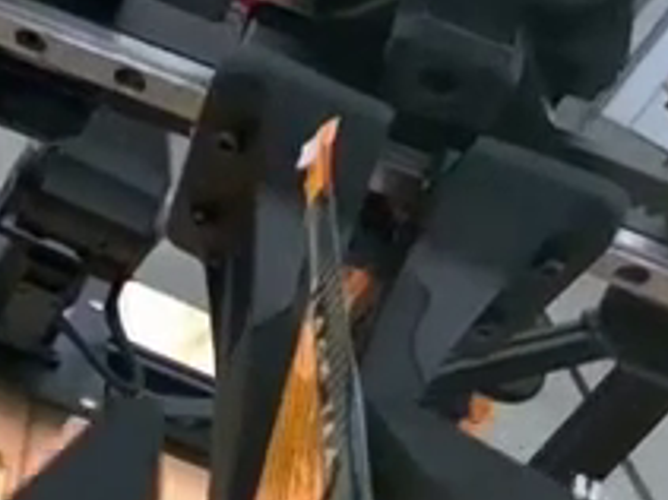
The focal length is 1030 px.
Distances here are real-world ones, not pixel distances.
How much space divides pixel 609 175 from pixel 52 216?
1.289ft

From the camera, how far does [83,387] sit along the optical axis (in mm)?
593

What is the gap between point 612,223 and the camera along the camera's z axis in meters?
0.18

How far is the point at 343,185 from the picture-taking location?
0.17 meters

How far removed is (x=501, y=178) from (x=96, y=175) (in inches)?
15.36

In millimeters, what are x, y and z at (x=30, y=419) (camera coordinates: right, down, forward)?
(-178, 99, 580)

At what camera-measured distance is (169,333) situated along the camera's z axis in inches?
29.24

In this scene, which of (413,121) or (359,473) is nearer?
(359,473)

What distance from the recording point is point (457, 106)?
0.19m

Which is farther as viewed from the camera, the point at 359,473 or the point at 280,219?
the point at 280,219

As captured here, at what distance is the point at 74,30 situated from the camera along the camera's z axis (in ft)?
0.61

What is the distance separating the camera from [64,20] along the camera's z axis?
0.612 ft

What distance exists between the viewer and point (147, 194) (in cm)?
54.0

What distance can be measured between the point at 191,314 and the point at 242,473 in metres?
0.64

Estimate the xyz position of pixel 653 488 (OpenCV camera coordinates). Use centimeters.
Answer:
(94.7, 72.5, 326.3)

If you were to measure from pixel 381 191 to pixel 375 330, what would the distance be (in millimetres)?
38

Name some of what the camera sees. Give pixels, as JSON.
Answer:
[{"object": "sachet", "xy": [321, 419]}]
